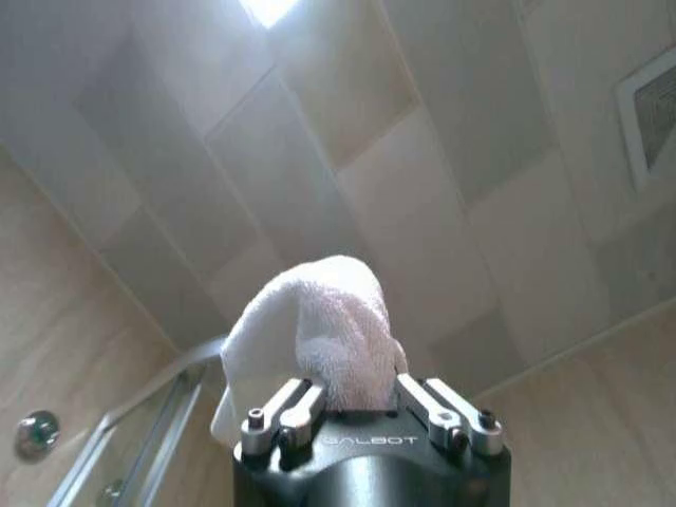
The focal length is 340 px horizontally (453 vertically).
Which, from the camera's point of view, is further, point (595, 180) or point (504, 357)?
point (504, 357)

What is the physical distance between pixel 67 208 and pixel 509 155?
4.914ft

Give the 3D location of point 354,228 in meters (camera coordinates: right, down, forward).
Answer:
(0.040, -0.070, 1.145)

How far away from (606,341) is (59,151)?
6.330 feet

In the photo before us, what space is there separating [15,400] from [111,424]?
23.7 cm

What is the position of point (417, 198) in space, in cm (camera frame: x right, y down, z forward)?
(23.8, -13.9, 108.6)

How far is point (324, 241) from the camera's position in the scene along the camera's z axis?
3.849 feet

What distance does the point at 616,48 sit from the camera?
89.1 cm

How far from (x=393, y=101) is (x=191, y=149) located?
2.102 feet

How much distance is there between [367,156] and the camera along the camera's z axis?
3.445 feet

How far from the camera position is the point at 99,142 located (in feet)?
3.656

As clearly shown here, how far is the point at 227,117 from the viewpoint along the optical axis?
3.425 ft

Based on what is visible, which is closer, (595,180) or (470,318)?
(595,180)

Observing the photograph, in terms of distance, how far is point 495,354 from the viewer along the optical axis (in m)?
1.282

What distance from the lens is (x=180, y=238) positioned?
4.007 feet

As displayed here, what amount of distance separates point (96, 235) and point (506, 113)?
141.5 cm

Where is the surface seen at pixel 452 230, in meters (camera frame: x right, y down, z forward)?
(0.358, -0.063, 1.116)

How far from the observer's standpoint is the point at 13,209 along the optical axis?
3.645ft

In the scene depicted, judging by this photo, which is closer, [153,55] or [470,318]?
[153,55]

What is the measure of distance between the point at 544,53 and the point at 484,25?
0.172 metres

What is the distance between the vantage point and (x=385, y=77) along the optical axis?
0.963 metres
